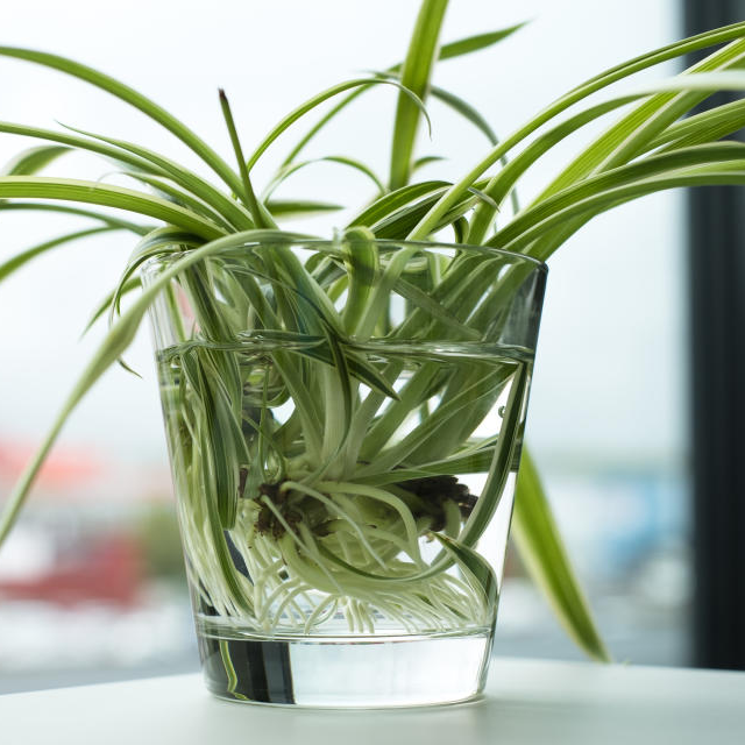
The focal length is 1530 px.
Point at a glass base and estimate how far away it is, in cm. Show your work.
Position in the image: (346, 668)
Edges: (204, 668), (485, 668)
Apparent size = 485 − 204 = 281 px
True size ≈ 6.3 cm
Distance = focal length × true size ÷ apparent size = 1530 × 6.3 ÷ 281 = 34.3 cm
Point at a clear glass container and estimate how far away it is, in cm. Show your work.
Position in the image: (346, 459)
Edges: (342, 703), (349, 239)
Apparent size = √((349 − 342)² + (703 − 239)²) = 464 px
True size ≈ 10.4 cm
Distance = focal length × true size ÷ apparent size = 1530 × 10.4 ÷ 464 = 34.3 cm
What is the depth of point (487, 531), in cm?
35.1
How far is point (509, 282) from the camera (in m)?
0.35
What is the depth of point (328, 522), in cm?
34.0
